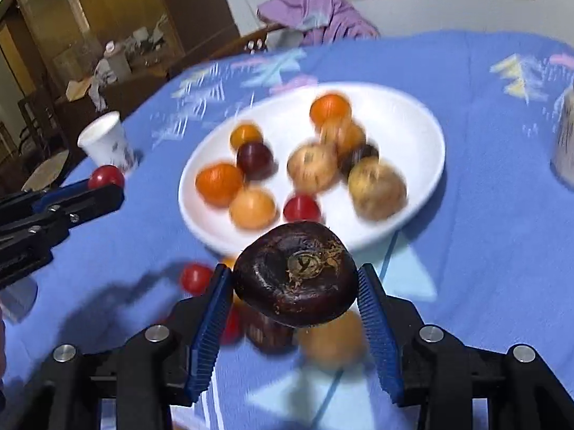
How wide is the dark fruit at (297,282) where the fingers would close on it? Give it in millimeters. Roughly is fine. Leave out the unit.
41
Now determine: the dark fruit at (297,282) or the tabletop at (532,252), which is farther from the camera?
tabletop
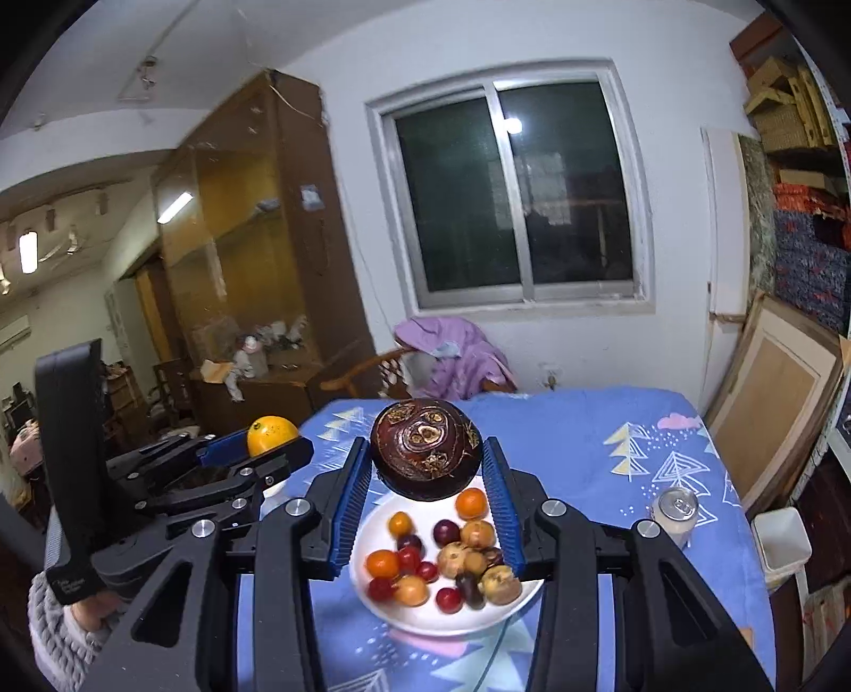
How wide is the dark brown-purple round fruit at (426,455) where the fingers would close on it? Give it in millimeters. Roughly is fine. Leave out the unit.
40
